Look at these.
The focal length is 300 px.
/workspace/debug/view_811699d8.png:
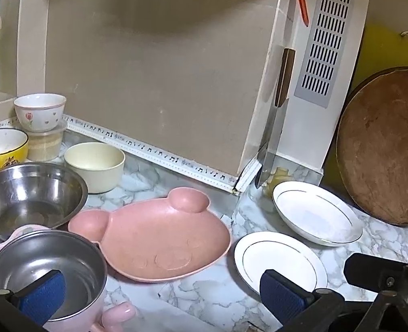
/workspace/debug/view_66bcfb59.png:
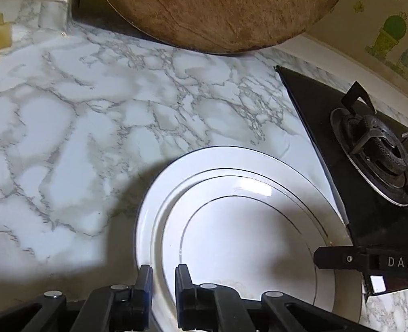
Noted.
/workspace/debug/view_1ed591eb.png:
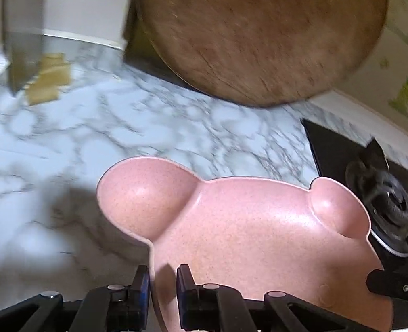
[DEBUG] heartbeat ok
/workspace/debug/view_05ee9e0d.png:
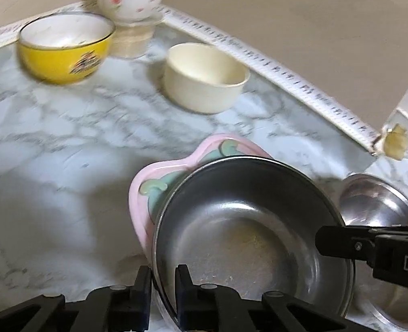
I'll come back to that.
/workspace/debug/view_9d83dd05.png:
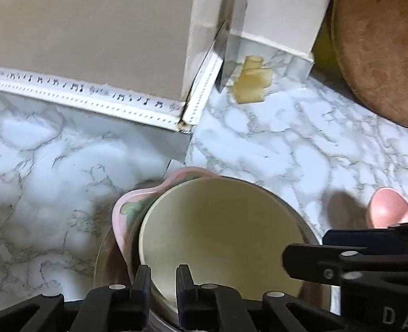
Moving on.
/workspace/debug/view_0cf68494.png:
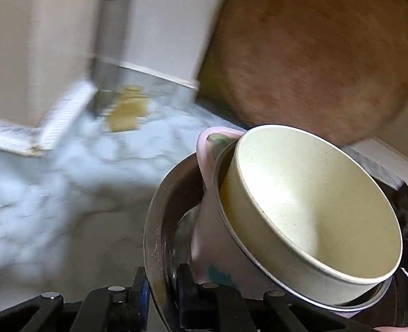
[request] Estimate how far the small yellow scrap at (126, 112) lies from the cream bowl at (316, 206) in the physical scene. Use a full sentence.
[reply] The actual distance between the cream bowl at (316, 206) and the small yellow scrap at (126, 112) is close to 330 mm.
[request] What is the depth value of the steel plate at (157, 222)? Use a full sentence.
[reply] The steel plate at (157, 222) lies at roughly 144 mm from the camera.
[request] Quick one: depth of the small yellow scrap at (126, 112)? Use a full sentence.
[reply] From the viewpoint of this photo, the small yellow scrap at (126, 112) is 437 mm away.
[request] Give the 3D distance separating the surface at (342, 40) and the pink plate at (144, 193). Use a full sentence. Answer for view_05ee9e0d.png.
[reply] A straight line from the surface at (342, 40) to the pink plate at (144, 193) would be 328 mm long.
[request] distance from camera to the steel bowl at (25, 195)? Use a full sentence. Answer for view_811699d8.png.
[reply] The z-distance from the camera to the steel bowl at (25, 195) is 432 mm.
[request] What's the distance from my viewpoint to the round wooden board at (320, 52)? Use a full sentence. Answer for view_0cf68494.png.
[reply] The round wooden board at (320, 52) lies at roughly 426 mm from the camera.
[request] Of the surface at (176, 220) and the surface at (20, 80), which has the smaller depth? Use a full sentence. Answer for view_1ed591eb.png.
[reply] Between the surface at (176, 220) and the surface at (20, 80), the one that comes first in depth is the surface at (176, 220).
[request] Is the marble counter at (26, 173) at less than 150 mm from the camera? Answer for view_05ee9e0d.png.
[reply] no
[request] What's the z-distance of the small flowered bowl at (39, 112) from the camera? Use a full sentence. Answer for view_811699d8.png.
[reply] The camera sees the small flowered bowl at (39, 112) at a depth of 501 mm.
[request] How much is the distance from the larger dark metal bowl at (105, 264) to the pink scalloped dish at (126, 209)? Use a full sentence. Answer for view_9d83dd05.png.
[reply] The 3D distance between the larger dark metal bowl at (105, 264) and the pink scalloped dish at (126, 209) comes to 44 mm.
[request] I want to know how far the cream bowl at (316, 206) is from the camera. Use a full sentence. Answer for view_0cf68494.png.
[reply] The cream bowl at (316, 206) is at a depth of 186 mm.
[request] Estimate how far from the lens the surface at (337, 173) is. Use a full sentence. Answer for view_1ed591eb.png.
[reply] The range from the camera to the surface at (337, 173) is 492 mm.
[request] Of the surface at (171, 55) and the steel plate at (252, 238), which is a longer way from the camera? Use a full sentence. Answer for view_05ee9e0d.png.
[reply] Of the surface at (171, 55) and the steel plate at (252, 238), the one with the larger depth is the surface at (171, 55).
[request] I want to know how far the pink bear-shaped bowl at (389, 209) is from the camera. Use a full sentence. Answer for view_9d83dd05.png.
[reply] The pink bear-shaped bowl at (389, 209) has a depth from the camera of 299 mm.
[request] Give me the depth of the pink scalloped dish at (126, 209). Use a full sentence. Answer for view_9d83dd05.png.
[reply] The camera sees the pink scalloped dish at (126, 209) at a depth of 212 mm.
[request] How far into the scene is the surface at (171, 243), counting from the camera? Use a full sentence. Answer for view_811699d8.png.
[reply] Measured from the camera, the surface at (171, 243) is 429 mm away.
